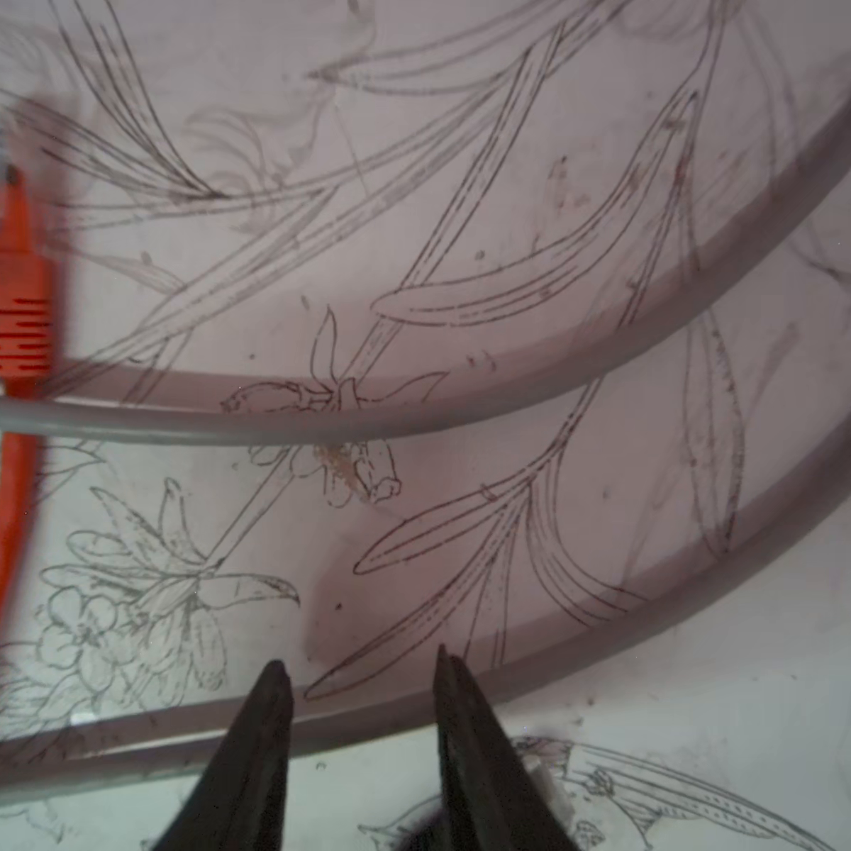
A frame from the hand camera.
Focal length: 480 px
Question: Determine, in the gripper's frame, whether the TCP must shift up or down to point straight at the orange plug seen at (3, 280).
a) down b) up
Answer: b

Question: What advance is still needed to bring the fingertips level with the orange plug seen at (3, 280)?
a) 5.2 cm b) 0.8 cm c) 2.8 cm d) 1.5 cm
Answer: c

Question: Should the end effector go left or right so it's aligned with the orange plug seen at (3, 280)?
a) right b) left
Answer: b

